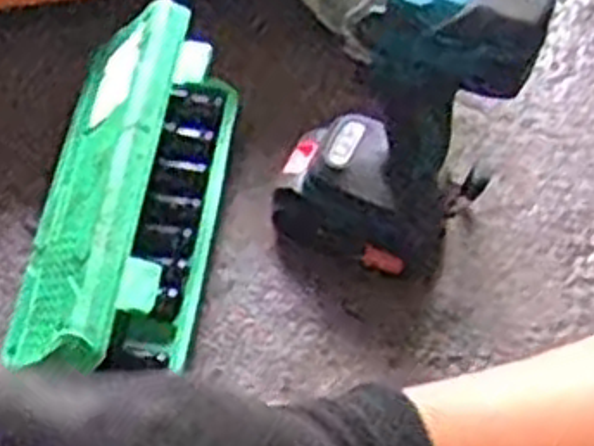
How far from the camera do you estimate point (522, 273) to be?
0.775 meters

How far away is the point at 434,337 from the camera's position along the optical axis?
0.751 meters

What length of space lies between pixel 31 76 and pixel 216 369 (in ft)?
0.894

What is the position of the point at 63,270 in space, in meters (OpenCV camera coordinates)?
(-0.139, 0.028, 0.649)

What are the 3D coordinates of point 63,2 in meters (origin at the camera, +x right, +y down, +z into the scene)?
(-0.177, -0.165, 0.844)

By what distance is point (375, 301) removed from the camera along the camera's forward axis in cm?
76.3

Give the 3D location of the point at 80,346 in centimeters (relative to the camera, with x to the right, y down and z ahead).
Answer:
(-12.2, 6.9, 61.2)

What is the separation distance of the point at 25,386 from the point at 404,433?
0.121m

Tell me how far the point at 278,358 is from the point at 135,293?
0.450 feet

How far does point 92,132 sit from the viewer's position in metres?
0.730

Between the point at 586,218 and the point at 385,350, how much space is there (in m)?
0.185

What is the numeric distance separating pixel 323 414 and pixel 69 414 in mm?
87

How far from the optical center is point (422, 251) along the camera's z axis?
0.762m

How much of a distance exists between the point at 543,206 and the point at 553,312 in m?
0.088

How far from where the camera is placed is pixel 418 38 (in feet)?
2.015

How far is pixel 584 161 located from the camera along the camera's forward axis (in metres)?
0.838

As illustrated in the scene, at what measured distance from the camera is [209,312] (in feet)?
2.449

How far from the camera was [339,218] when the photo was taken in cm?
75.5
